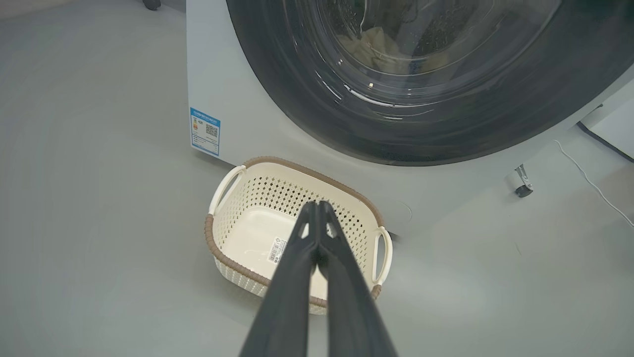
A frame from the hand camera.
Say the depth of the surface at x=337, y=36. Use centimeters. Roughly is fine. 35 cm
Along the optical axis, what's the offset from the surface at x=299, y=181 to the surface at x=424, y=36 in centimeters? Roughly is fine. -18 cm
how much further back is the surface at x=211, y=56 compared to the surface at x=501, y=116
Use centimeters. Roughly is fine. 9 cm
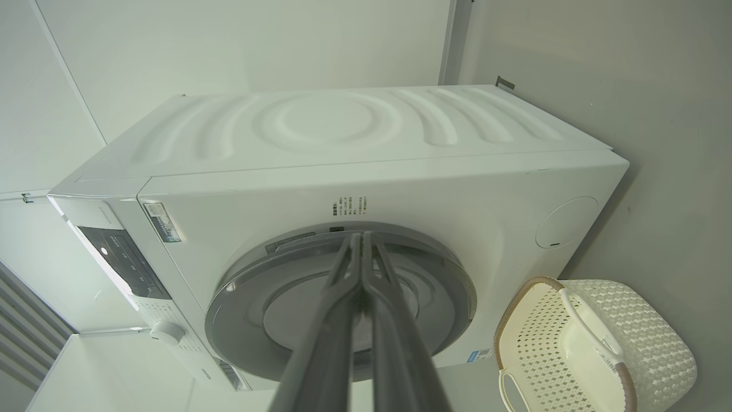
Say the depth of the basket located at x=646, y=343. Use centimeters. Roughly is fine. 35 cm
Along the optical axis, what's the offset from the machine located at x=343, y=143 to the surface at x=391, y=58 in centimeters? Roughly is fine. 40 cm
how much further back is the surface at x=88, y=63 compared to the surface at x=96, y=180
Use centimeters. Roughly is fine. 38 cm
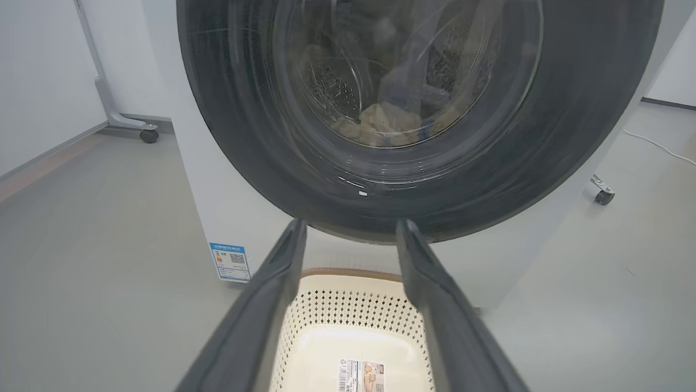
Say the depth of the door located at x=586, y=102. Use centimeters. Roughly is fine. 28 cm
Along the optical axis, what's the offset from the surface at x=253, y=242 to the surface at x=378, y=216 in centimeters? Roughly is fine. -10 cm
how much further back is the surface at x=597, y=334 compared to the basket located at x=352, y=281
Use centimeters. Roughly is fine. 8 cm
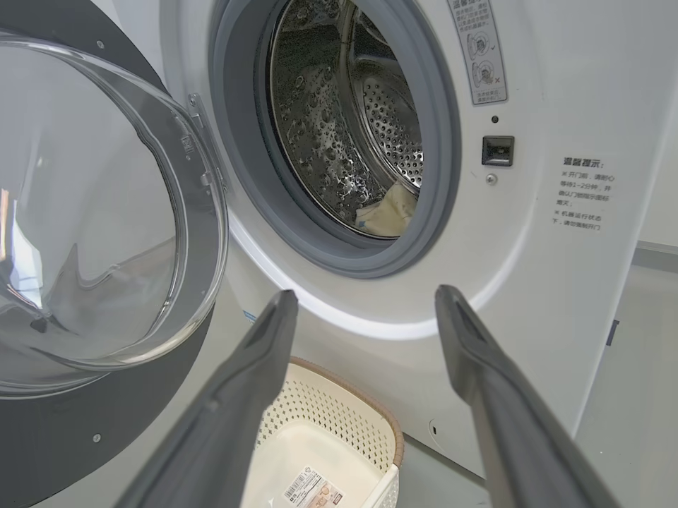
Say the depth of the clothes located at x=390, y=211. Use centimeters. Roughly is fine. 53 cm
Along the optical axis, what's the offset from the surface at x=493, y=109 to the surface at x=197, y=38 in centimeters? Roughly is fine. 17 cm
